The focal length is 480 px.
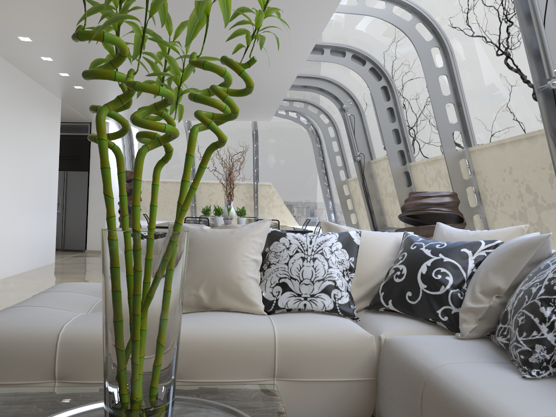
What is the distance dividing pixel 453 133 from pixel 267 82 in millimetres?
2895

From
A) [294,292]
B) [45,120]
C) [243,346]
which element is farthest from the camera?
[45,120]

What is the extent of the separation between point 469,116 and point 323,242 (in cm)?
305

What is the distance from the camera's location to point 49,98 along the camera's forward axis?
800 cm

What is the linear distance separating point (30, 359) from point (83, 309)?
0.54 meters

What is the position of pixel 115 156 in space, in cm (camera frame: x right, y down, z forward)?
(-41, -13, 121)

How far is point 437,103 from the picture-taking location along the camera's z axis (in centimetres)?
494

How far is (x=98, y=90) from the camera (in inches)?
308

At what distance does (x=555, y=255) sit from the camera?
1805 mm

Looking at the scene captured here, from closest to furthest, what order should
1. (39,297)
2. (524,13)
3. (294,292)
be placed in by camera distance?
1. (294,292)
2. (39,297)
3. (524,13)

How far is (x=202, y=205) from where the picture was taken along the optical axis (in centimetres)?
1178

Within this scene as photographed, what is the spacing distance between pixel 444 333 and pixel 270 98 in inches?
245

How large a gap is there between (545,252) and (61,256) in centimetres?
948

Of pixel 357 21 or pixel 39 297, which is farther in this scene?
pixel 357 21

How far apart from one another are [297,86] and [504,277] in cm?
635

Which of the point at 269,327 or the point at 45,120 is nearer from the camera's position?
the point at 269,327

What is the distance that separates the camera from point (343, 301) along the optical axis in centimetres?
244

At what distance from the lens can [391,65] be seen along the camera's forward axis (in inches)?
244

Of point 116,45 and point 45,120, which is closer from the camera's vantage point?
point 116,45

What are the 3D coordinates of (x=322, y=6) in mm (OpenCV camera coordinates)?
(410, -1845, 4405)

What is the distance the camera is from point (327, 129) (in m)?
9.51

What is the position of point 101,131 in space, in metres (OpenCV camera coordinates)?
(-0.40, -0.17, 1.08)

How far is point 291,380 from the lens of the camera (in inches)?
83.1
